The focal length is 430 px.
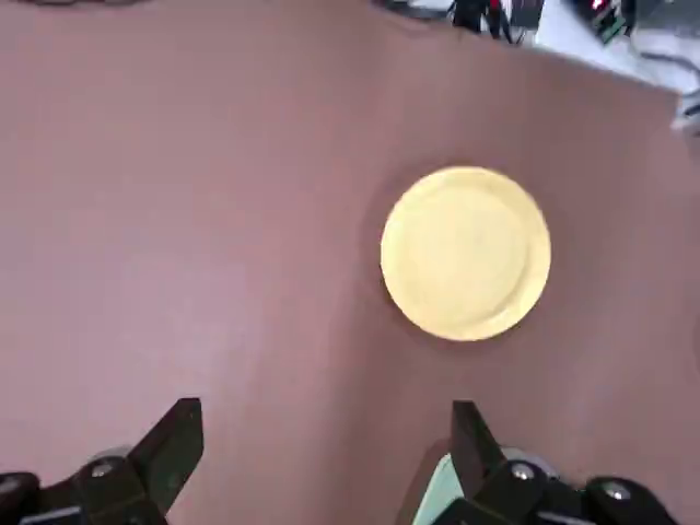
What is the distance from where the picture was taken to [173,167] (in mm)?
455

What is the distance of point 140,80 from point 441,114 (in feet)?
1.08

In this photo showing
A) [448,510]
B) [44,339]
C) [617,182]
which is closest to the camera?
[448,510]

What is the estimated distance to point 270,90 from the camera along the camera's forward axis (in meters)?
0.46

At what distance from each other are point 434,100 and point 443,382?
1.040ft

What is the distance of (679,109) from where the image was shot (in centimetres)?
48.9

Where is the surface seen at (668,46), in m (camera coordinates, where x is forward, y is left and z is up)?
(0.490, -0.368, 0.258)

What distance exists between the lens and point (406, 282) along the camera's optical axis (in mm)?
465

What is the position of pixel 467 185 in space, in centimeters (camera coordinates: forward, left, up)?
(46.6, -12.7, 9.2)

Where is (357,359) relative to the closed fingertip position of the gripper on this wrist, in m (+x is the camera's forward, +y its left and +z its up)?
(0.314, -0.014, -0.050)

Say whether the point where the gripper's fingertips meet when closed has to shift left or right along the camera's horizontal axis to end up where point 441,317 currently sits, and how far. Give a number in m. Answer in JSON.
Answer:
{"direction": "right", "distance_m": 0.107}

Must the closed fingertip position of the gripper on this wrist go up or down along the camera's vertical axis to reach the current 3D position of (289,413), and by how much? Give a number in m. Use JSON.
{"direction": "down", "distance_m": 0.109}

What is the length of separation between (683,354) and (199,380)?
0.56 meters

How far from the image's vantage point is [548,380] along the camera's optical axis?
1.588ft

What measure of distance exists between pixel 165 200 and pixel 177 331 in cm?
14.2

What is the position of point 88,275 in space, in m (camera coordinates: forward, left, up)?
(0.450, 0.282, -0.007)

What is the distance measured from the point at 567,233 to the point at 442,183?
0.16 meters

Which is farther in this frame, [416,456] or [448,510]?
[416,456]

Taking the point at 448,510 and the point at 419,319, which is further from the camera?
the point at 419,319

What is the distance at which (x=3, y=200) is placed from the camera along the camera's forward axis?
44.4 centimetres

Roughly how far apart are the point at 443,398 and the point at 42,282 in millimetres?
452

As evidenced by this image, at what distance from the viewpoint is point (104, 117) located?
1.476ft

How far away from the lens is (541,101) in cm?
48.2

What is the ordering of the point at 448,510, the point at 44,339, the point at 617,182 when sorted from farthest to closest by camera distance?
the point at 617,182 > the point at 44,339 > the point at 448,510

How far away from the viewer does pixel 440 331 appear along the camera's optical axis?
1.525 feet

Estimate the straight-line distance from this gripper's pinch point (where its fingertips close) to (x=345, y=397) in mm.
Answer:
326
